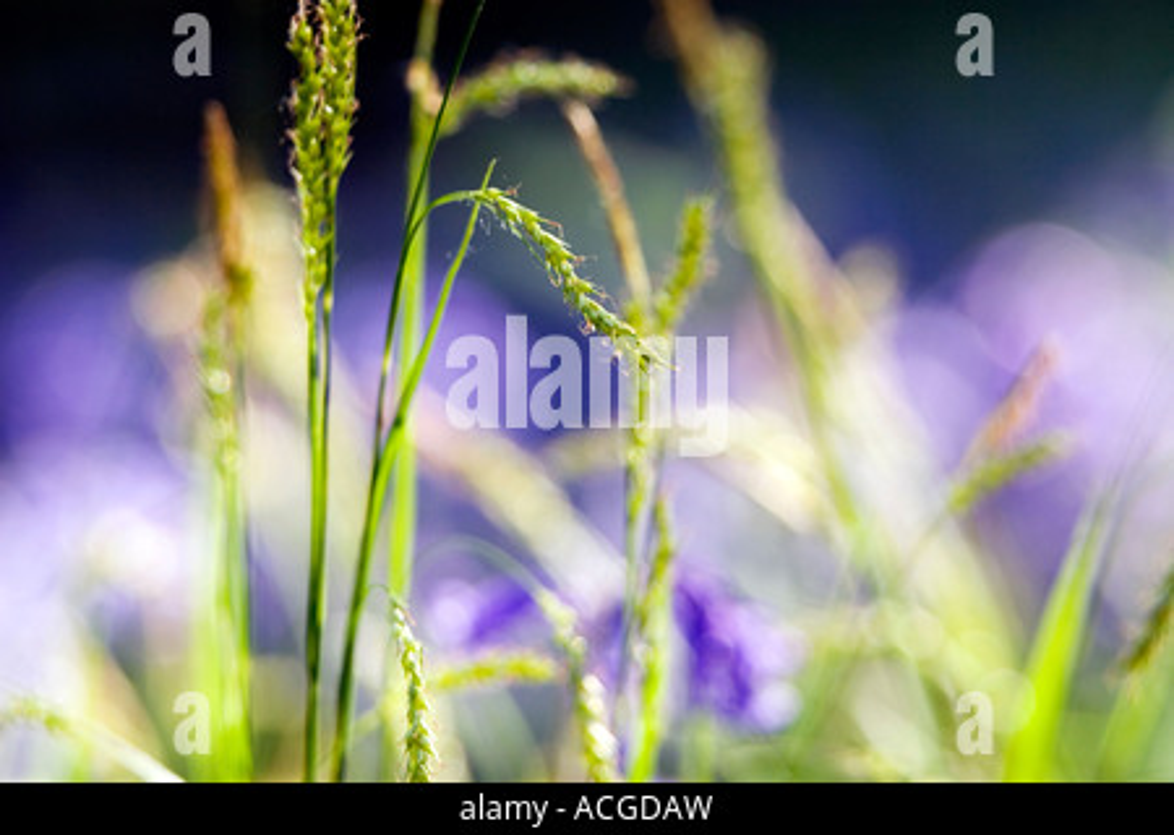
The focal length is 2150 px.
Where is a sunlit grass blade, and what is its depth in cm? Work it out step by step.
Pixel: (376, 499)
Edges: (335, 776), (491, 165)
Span in the image = √((491 − 335)² + (776 − 165)²) = 631 px
Actual span ≈ 15.3 cm
Distance from the camera = focal length × actual span ÷ span in the image = 2150 × 15.3 ÷ 631 = 52.1 cm
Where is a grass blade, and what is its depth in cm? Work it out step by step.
Pixel: (1060, 648)
Edges: (1023, 781), (1110, 491)
Span in the image = √((1110 − 1023)² + (781 − 491)²) = 303 px
Actual span ≈ 8.4 cm
Distance from the camera = focal length × actual span ÷ span in the image = 2150 × 8.4 ÷ 303 = 59.6 cm
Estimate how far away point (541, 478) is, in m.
0.74
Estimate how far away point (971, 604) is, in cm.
80.6
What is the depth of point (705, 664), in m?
0.65
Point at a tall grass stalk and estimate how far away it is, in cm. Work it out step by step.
Pixel: (225, 460)
Edges: (215, 105), (230, 778)
Span in the image = √((230 − 215)² + (778 − 105)²) = 673 px
Actual span ≈ 17.8 cm
Distance from the camera = focal length × actual span ÷ span in the image = 2150 × 17.8 ÷ 673 = 56.9 cm
